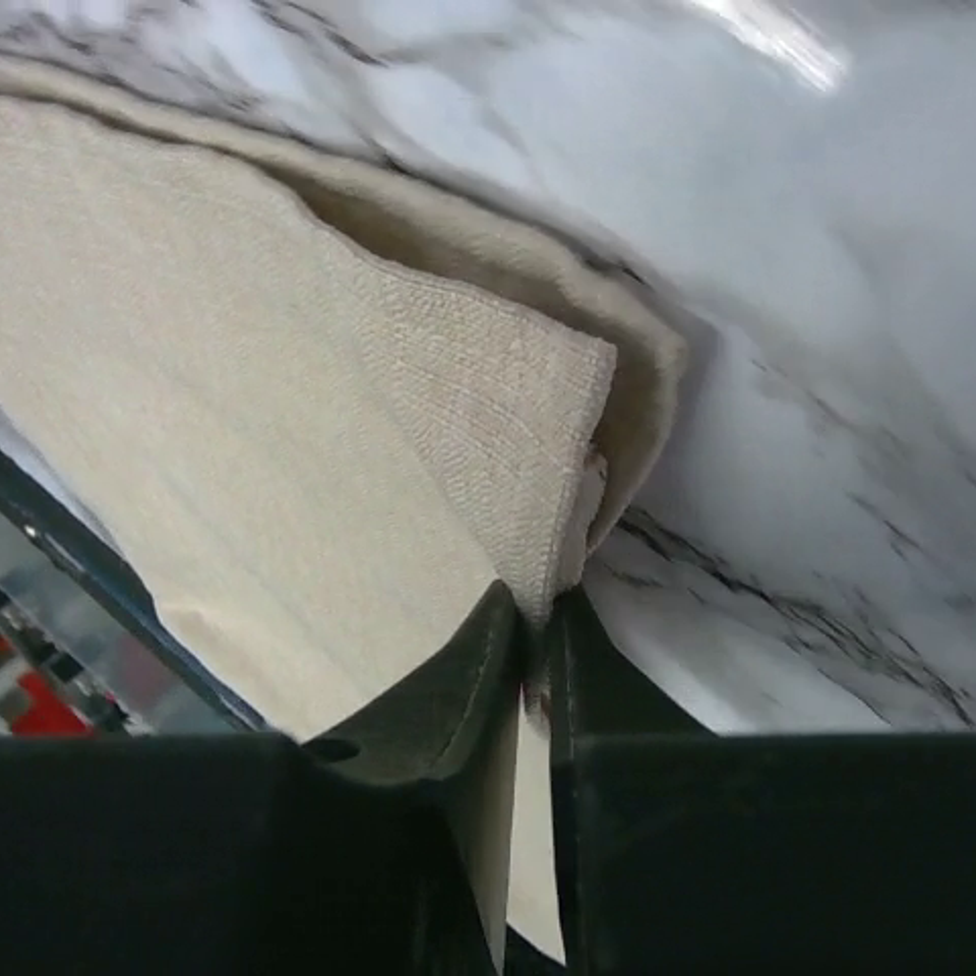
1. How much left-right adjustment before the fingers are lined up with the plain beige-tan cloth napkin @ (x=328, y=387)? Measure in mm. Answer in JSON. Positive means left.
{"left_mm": 42}
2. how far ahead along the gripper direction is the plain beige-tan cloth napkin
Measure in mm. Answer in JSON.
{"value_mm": 39}
